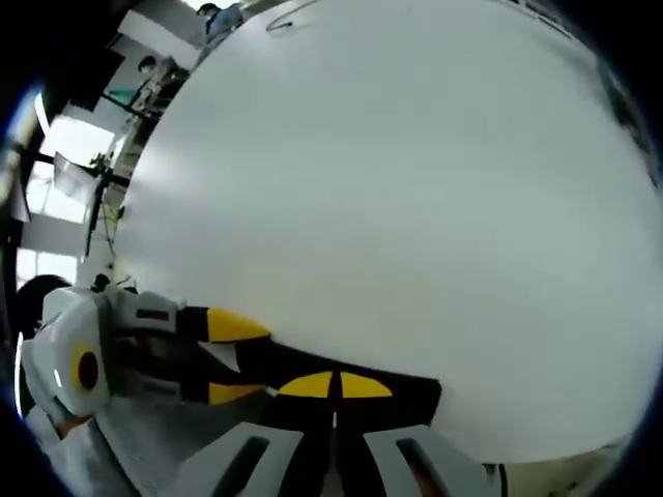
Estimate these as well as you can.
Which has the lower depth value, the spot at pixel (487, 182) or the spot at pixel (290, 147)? the spot at pixel (487, 182)
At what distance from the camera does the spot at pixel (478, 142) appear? 12.1 cm
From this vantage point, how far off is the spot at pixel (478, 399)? 10.4 cm
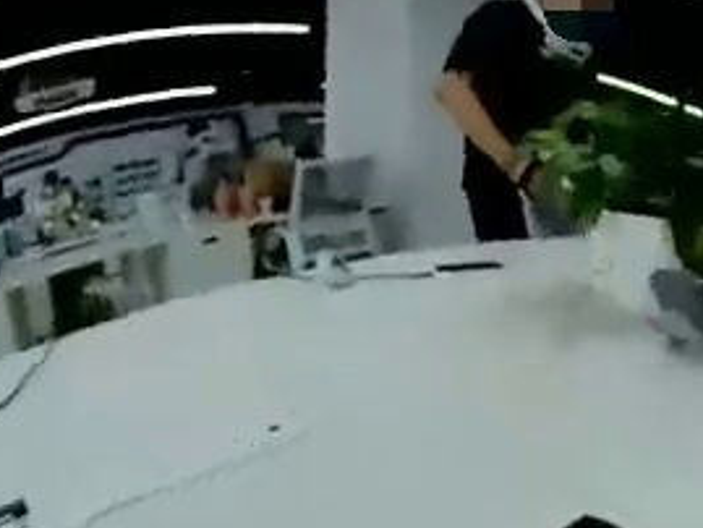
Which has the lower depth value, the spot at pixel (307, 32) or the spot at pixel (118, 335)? the spot at pixel (118, 335)
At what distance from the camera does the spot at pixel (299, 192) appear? 270.9 cm
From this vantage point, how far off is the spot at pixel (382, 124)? 324.1 cm
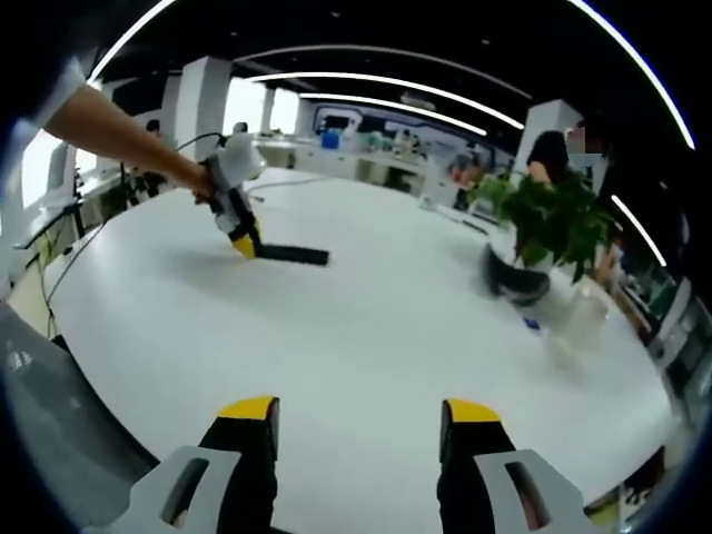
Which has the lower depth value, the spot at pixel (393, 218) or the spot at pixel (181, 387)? the spot at pixel (181, 387)
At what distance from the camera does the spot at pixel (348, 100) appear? 390.9 cm
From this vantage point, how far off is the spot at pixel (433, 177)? 235.5 cm
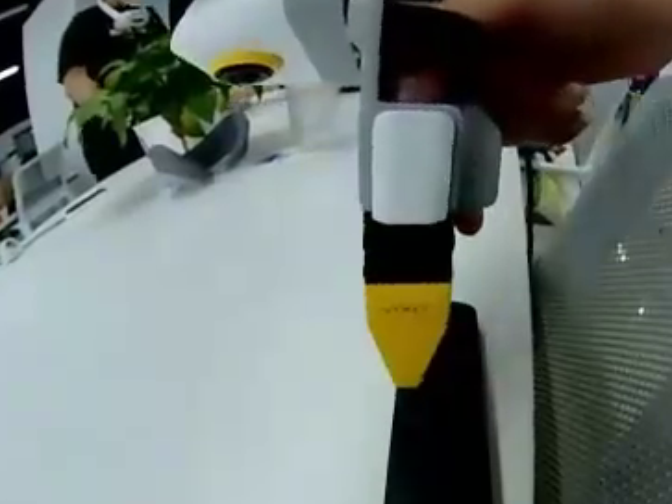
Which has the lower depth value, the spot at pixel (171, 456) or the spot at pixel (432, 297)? the spot at pixel (432, 297)
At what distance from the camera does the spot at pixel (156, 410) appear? 19.2 cm
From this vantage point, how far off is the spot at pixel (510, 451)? 12.5 cm
